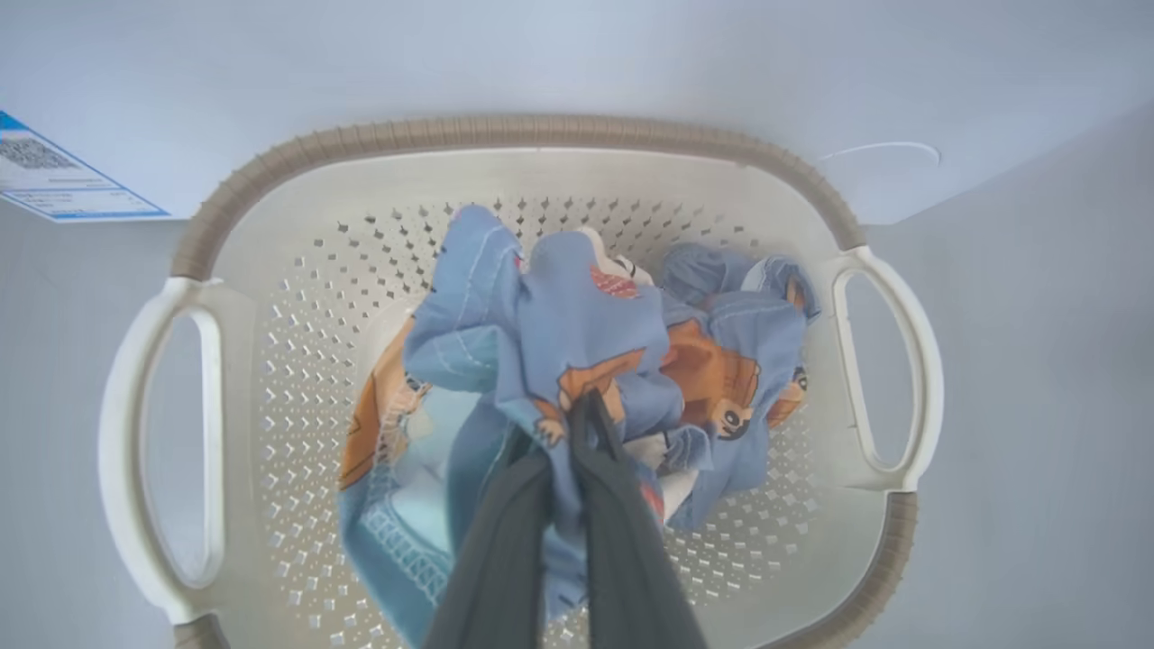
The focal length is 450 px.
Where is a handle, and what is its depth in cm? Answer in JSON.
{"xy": [178, 593], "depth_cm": 13.6}
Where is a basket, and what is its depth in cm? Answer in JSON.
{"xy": [302, 267], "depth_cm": 19.5}
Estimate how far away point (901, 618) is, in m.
0.304
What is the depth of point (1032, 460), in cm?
34.1
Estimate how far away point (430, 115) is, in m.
0.167
